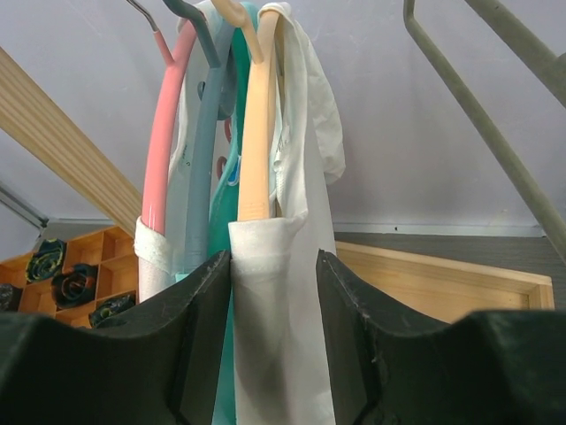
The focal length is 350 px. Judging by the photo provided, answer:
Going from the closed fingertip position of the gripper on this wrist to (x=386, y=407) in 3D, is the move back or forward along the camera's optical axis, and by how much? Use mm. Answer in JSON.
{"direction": "back", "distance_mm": 88}

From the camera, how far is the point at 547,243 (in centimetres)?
60.0

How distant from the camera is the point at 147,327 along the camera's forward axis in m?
0.07

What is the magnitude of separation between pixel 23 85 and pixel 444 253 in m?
0.64

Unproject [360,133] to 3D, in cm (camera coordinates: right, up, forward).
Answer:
(12.1, 12.3, 51.1)

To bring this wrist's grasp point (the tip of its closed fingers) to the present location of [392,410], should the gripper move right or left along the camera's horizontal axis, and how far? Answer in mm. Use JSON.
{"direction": "right", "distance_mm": 22}

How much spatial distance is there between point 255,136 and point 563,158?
1.761ft

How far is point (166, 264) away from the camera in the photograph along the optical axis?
14.7 cm

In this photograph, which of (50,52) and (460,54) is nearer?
(460,54)

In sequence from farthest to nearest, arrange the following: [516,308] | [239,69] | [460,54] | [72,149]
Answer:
[516,308]
[460,54]
[72,149]
[239,69]

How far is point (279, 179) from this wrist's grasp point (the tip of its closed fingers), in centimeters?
3.5

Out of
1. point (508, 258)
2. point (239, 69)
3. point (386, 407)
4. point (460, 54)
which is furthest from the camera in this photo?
point (508, 258)

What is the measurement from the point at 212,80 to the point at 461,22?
316 mm

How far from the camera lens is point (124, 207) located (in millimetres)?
419

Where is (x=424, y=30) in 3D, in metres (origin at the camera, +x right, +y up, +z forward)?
(0.161, 0.204, 0.378)

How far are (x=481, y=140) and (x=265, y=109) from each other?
17.29 inches

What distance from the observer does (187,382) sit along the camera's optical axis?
7.7 centimetres

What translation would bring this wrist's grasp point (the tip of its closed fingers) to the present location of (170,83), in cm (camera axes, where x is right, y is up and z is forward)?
(-5.7, 9.0, 3.9)

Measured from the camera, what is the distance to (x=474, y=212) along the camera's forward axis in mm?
618

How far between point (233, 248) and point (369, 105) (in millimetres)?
397

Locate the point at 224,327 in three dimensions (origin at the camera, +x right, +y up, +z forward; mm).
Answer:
(-19, -40, 124)

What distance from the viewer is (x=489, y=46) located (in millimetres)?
380

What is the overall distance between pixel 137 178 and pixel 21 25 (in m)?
0.31

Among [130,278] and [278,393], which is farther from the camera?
[130,278]

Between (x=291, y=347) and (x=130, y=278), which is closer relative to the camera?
(x=291, y=347)

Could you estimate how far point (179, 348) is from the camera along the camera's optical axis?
0.232ft

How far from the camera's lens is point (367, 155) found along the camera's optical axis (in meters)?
0.55
